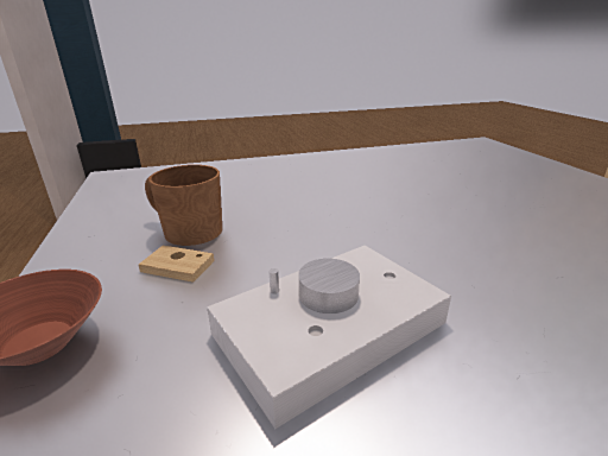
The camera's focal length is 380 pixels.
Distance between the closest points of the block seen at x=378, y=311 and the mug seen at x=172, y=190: 149 millimeters
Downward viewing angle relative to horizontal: 27°
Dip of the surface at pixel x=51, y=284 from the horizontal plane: 50°
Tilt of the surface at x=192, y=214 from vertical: 4°
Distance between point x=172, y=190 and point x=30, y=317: 172 millimeters
